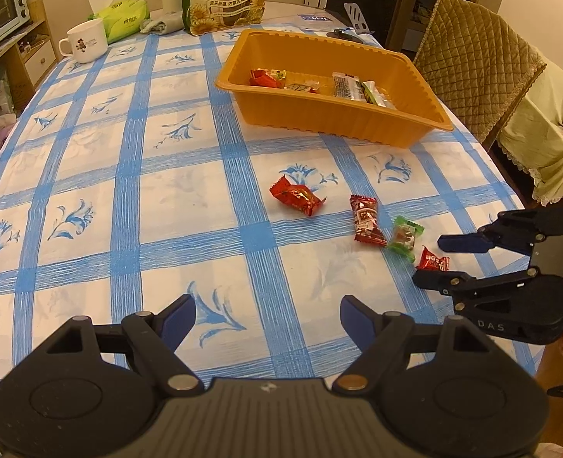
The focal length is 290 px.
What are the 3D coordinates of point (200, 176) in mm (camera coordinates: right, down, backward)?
(-82, -53, -282)

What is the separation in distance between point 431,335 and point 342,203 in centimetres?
20.8

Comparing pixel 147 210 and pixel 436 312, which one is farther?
pixel 147 210

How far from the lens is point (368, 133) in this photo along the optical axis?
1.072ft

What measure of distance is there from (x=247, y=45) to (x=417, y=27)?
3161 mm

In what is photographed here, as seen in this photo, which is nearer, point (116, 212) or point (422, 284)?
point (422, 284)

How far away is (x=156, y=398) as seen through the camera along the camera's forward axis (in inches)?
2.03

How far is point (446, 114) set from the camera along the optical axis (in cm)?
29.6

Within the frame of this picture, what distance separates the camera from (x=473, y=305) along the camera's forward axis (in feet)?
0.550

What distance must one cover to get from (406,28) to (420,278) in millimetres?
3059

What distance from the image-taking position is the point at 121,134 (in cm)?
31.1

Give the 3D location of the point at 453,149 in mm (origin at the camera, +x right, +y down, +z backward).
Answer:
(257, -118, -365)

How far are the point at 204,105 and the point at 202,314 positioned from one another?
10.82 inches

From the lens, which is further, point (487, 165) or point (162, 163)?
point (487, 165)

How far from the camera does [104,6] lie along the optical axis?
0.433m

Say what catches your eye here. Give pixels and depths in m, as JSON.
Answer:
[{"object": "table", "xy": [128, 200], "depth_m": 0.258}, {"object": "white mug", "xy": [83, 41], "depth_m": 0.388}, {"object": "green tissue pack", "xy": [124, 16], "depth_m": 0.469}]

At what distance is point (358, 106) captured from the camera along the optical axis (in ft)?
0.894

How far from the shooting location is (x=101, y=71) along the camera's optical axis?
1.355 ft
